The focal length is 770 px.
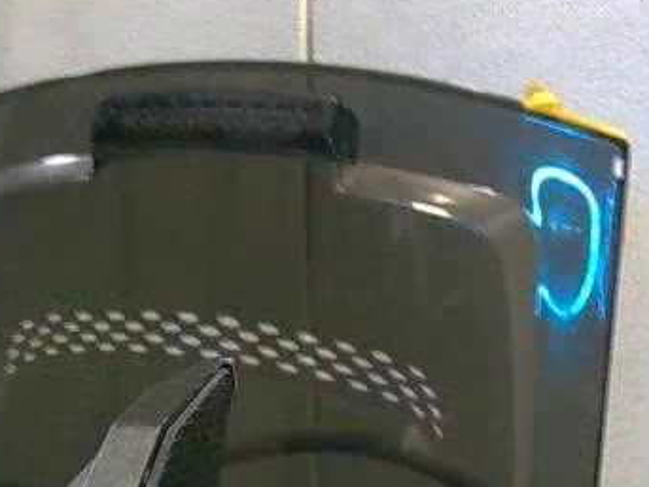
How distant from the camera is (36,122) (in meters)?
0.465

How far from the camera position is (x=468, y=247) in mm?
366

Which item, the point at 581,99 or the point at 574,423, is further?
the point at 581,99

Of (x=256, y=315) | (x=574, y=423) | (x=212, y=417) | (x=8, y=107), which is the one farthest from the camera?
(x=8, y=107)

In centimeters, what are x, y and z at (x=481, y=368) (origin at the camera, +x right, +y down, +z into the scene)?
(7.6, 6.0, 36.2)

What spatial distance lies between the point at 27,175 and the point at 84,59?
243 millimetres

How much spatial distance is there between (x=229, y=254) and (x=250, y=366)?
0.060 m

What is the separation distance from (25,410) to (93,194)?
13.4 cm

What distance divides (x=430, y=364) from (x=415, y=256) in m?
0.053

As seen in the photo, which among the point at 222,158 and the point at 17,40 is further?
the point at 17,40

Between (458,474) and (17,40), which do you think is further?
(17,40)

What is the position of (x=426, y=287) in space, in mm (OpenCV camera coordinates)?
(51, 21, 372)

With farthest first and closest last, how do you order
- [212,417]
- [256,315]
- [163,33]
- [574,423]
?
[163,33], [256,315], [574,423], [212,417]

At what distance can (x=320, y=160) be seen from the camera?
15.44 inches

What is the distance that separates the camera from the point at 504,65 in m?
0.546

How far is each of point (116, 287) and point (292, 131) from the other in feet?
0.441

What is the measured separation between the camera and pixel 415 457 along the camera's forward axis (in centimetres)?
37.5

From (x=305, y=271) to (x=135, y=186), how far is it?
0.109m

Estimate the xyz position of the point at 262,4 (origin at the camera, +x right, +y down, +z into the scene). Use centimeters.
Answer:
(-4.6, -18.5, 61.6)

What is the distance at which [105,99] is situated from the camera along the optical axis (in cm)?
44.3

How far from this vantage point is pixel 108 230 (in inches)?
17.29

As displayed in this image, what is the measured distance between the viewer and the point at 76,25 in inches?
26.78

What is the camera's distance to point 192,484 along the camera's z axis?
92 mm
